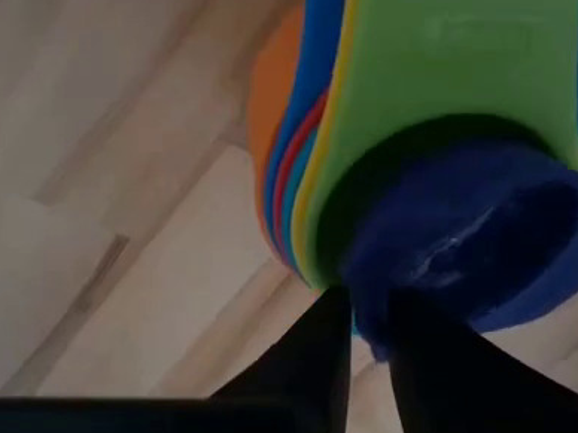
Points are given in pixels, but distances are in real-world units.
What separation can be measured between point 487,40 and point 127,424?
3.14 inches

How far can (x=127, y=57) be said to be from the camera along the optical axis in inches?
5.49

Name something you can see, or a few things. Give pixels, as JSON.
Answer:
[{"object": "dark blue cup", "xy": [478, 238]}]

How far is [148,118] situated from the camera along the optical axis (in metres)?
0.15

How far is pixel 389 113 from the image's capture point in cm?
8.8

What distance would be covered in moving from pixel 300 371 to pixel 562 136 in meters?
0.07

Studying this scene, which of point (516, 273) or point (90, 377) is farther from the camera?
point (90, 377)

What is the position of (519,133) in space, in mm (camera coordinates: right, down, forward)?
(47, -17, 94)

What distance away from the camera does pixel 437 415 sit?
0.07 meters

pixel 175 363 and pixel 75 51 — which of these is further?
pixel 175 363

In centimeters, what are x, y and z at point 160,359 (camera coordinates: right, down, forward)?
(-5.6, 6.3, 21.4)

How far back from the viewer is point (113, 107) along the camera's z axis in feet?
0.48

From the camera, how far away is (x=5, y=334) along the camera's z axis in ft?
0.61

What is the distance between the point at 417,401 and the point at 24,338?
0.17 meters

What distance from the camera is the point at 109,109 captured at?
147 mm

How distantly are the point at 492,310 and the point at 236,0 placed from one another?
0.11 metres

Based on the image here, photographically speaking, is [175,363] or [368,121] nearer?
[368,121]

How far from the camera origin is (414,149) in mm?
93
